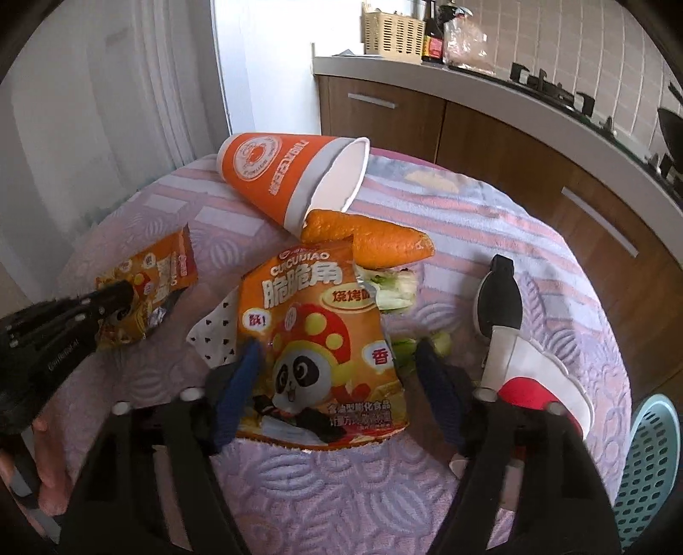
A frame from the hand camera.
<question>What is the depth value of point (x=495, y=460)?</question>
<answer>46 millimetres</answer>
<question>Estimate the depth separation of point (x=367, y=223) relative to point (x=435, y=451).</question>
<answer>53 millimetres</answer>
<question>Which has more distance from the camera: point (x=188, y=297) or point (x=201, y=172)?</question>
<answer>point (x=201, y=172)</answer>
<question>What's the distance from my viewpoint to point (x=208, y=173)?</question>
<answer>255 millimetres</answer>
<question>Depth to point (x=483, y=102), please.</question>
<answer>273 millimetres</answer>
